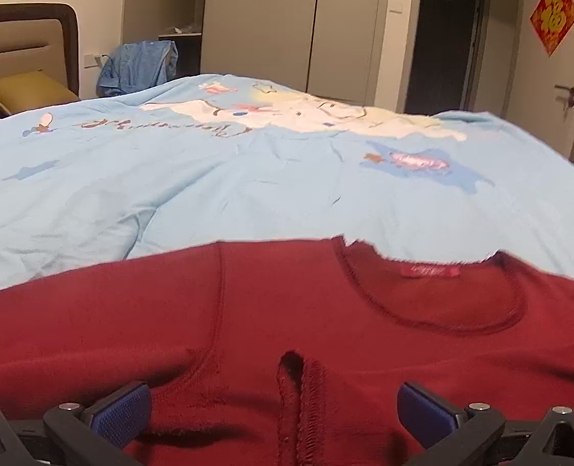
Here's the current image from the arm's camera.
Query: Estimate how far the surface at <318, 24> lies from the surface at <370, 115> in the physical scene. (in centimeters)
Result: 158.9cm
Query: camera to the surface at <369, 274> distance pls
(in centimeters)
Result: 29.2cm
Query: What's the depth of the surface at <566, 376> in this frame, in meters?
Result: 0.197m
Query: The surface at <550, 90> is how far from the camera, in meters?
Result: 1.728m
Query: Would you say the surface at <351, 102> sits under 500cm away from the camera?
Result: yes
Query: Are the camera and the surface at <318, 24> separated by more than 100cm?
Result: yes
